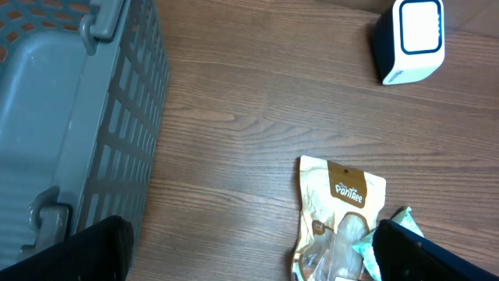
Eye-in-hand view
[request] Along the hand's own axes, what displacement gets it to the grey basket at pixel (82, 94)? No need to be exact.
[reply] 104 millimetres to the left; 30 millimetres up; 81 millimetres forward
